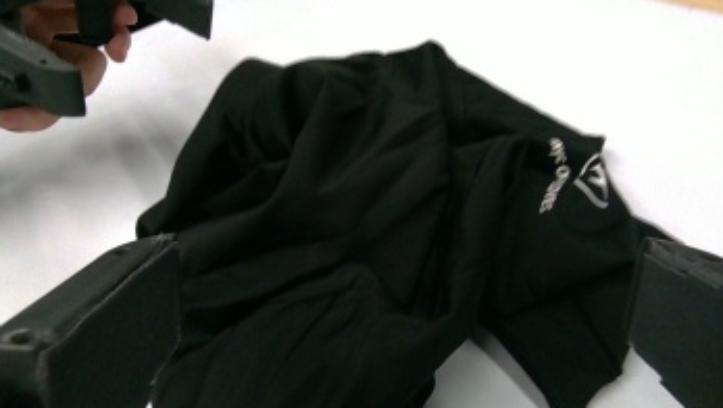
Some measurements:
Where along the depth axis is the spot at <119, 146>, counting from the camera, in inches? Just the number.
13

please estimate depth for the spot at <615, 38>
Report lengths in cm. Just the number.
31

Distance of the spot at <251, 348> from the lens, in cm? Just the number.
14

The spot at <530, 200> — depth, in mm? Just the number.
184

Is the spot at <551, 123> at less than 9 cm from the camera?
no

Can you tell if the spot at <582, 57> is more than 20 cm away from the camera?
yes

